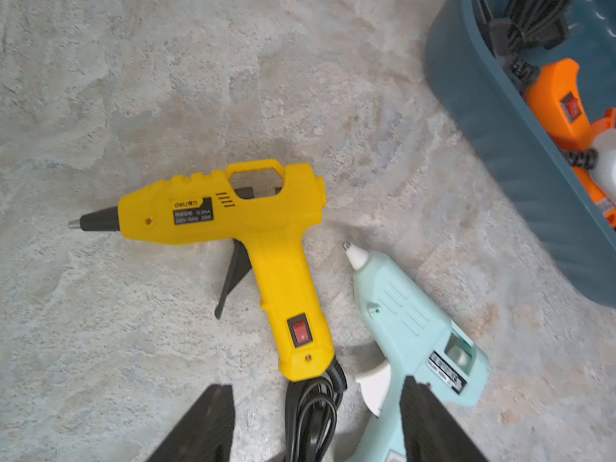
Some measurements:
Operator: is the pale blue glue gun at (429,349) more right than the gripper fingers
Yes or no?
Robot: Yes
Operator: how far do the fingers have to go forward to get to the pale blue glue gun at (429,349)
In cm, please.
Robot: 7.2 centimetres
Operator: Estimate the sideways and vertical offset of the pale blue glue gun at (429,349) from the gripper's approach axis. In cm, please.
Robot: Right by 6.1 centimetres, down by 6.6 centimetres
